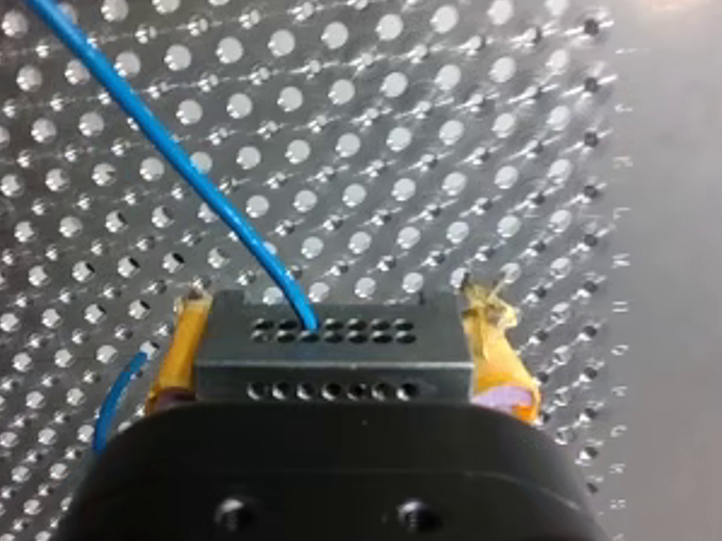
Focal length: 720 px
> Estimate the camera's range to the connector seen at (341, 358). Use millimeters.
108 mm
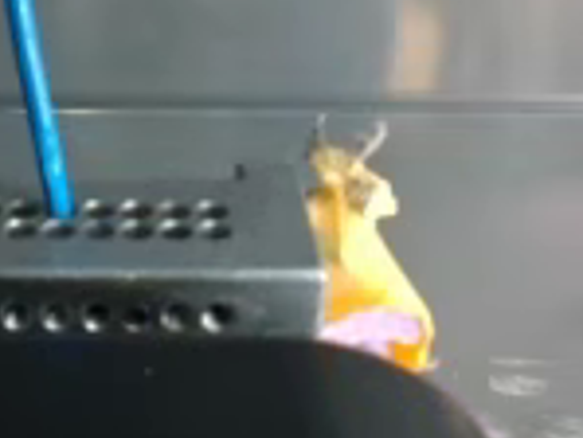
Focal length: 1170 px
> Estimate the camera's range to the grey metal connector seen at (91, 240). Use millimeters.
110 mm
